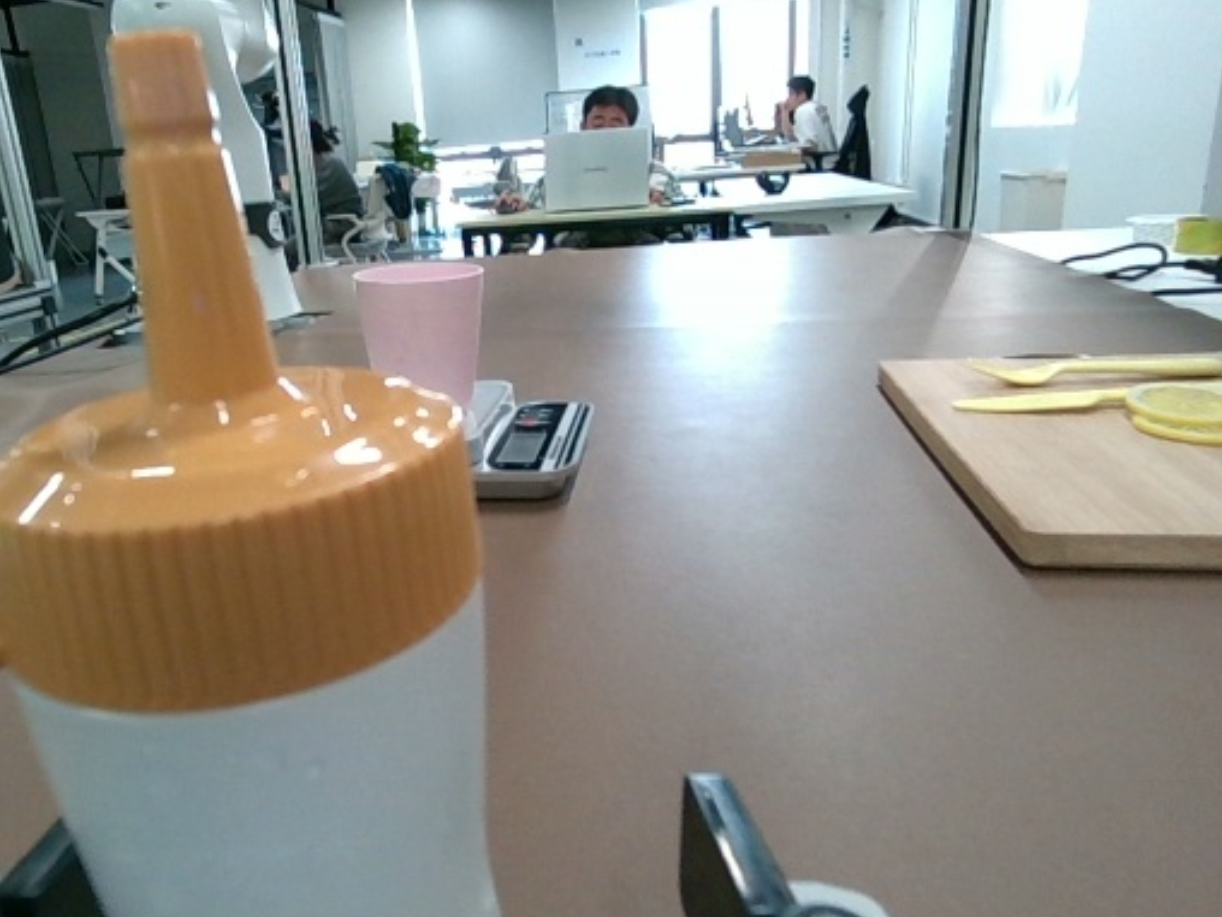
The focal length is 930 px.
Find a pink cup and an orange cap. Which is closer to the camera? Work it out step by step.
Pink cup: pixel (419, 309), depth ≈ 51.4 cm
Orange cap: pixel (232, 535), depth ≈ 7.7 cm
Comparison: 7.7 < 51.4
Closer to the camera: orange cap
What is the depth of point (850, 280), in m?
1.188
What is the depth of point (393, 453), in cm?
8.6
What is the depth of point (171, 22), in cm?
96.4
